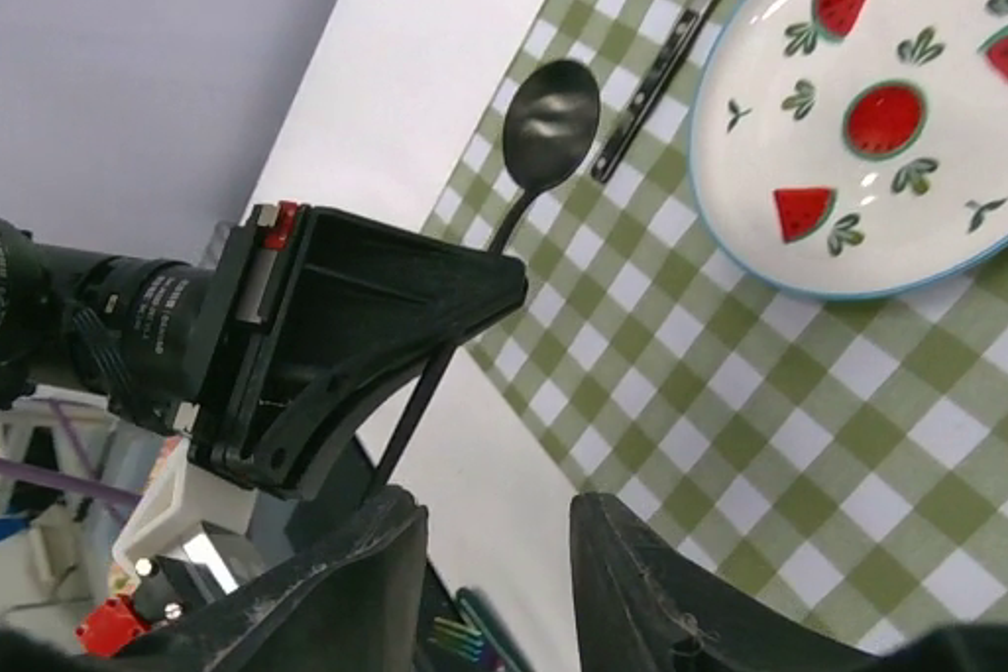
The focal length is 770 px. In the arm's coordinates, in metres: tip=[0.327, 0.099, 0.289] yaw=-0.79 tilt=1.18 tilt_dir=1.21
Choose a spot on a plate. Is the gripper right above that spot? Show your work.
Plate: pixel (908, 95)
Where the gripper would land: (949, 503)
Error right in the image ≈ -0.002 m
Error up in the image ≈ 0.197 m
Image right, in the arm's axes = (cos(yaw), sin(yaw)) = (cos(-0.79), sin(-0.79)) = (0.704, -0.710)
Image up, in the arm's axes = (-sin(yaw), cos(yaw)) = (0.710, 0.704)
Move = error right × image right + error up × image up = -0.002 × (0.704, -0.710) + 0.197 × (0.710, 0.704) = (0.138, 0.140) m
New position = tip + move = (0.327, 0.099) + (0.138, 0.140) = (0.465, 0.239) m
Distance to move = √(0.138² + 0.140²) = 0.197 m
Lined up (within 0.02 m)? 0.197 ≥ 0.02, so no
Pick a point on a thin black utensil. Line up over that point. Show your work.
Thin black utensil: pixel (655, 89)
Where the gripper would land: (949, 503)
Error right in the image ≈ -0.149 m
Error up in the image ≈ 0.259 m
Image right, in the arm's axes = (cos(yaw), sin(yaw)) = (cos(-0.79), sin(-0.79)) = (0.704, -0.710)
Image up, in the arm's axes = (-sin(yaw), cos(yaw)) = (0.710, 0.704)
Move = error right × image right + error up × image up = -0.149 × (0.704, -0.710) + 0.259 × (0.710, 0.704) = (0.079, 0.288) m
New position = tip + move = (0.327, 0.099) + (0.079, 0.288) = (0.406, 0.387) m
Distance to move = √(0.079² + 0.288²) = 0.299 m
Lined up before moving (within 0.02 m)? 0.299 ≥ 0.02, so no
